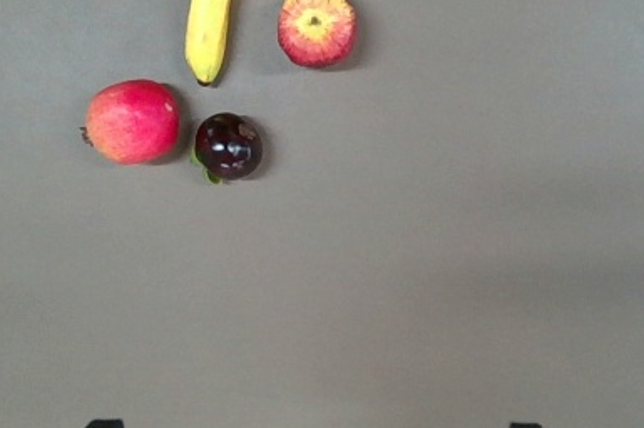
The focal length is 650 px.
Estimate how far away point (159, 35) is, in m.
0.605
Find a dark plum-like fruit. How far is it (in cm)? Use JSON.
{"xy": [226, 137], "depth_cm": 56.7}
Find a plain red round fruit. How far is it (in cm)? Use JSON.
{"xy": [134, 116], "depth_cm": 55.5}
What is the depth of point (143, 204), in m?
0.630
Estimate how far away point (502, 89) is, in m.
0.605
